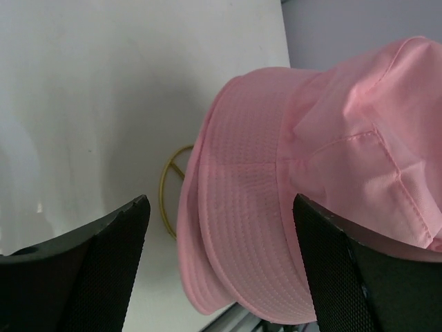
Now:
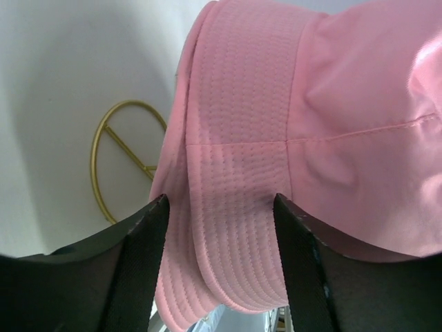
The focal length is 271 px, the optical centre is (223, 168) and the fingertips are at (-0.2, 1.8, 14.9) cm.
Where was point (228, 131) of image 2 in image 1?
[230, 156]
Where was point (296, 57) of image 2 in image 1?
[286, 104]
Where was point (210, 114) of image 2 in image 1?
[218, 146]
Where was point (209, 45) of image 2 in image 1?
[224, 104]
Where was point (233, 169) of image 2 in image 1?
[231, 183]
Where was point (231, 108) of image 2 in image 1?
[234, 141]
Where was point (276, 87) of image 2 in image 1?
[269, 125]
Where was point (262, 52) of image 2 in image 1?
[260, 104]
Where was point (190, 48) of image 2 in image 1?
[212, 107]
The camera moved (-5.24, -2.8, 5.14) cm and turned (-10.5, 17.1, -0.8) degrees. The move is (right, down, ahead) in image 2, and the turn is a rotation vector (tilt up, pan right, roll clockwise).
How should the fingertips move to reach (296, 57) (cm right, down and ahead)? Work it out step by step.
In image 1: (286, 104)
Lens distortion: small
Corrected for the turn = (286, 104) rotated by (10.5, -17.1, 0.8) degrees = (206, 51)
Parallax in x = 206 − 296 = -90 px
Pixels from centre = 206 − 223 = -17 px
Depth = (focal length × move right − pixels from centre × move ahead) ÷ parallax = (271 × (-5.24) − (-17) × 5.14) ÷ (-90) = (-1420.04 − (-87.38)) ÷ (-90) = -1332.66 ÷ (-90) = 14.8 cm
Right of the camera = (x − centre x) × depth ÷ focal length = (296 − 223) × 14.8 ÷ 271 = 4.0 cm
Down from the camera = (y − centre y) × depth ÷ focal length = (57 − 168) × 14.8 ÷ 271 = -6.1 cm
From the fingertips = (right, down, depth) − fingertips = (4.0, -6.1, 14.8) − (-0.2, 1.8, 14.9) = (4.2, -7.9, -0.1) cm
Between the fingers? no
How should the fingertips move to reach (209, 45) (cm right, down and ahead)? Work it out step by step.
In image 1: (224, 104)
Lens distortion: small
Corrected for the turn = (224, 104) rotated by (10.5, -17.1, 0.8) degrees = (139, 43)
Parallax in x = 139 − 209 = -70 px
Pixels from centre = 139 − 223 = -84 px
Depth = (focal length × move right − pixels from centre × move ahead) ÷ parallax = (271 × (-5.24) − (-84) × 5.14) ÷ (-70) = (-1420.04 − (-431.76)) ÷ (-70) = -988.28 ÷ (-70) = 14.1 cm
Right of the camera = (x − centre x) × depth ÷ focal length = (209 − 223) × 14.1 ÷ 271 = -0.7 cm
Down from the camera = (y − centre y) × depth ÷ focal length = (45 − 168) × 14.1 ÷ 271 = -6.4 cm
From the fingertips = (right, down, depth) − fingertips = (-0.7, -6.4, 14.1) − (-0.2, 1.8, 14.9) = (-0.5, -8.2, -0.8) cm
Between the fingers? no
